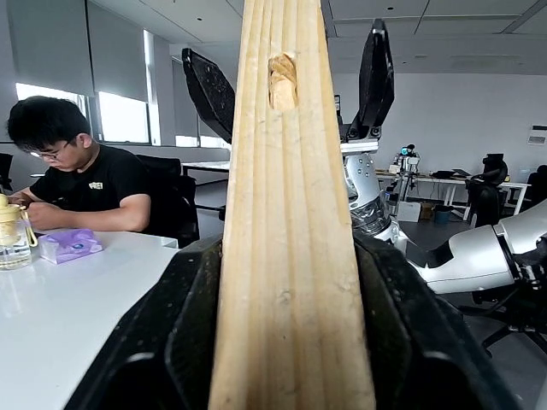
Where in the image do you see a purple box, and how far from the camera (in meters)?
(69, 246), 0.713 meters

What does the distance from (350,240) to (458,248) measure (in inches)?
11.31

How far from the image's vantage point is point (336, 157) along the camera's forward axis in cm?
8.0

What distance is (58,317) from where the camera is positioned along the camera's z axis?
490 millimetres

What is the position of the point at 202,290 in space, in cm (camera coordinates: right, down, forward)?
(-1.9, 1.7, 6.4)

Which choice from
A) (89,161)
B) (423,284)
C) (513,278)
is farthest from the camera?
(89,161)

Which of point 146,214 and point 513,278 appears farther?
point 146,214

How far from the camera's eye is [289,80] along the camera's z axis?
0.301 ft

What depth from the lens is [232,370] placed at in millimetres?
61

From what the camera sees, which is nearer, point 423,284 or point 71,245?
point 423,284

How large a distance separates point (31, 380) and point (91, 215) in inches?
26.41

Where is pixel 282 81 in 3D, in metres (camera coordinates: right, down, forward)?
(0.000, -0.050, 0.092)

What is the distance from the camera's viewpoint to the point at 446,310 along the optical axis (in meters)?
0.054

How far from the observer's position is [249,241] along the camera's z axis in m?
0.071

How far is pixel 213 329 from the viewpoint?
0.066m

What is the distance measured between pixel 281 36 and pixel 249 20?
0.067ft

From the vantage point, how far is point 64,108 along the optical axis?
860 millimetres
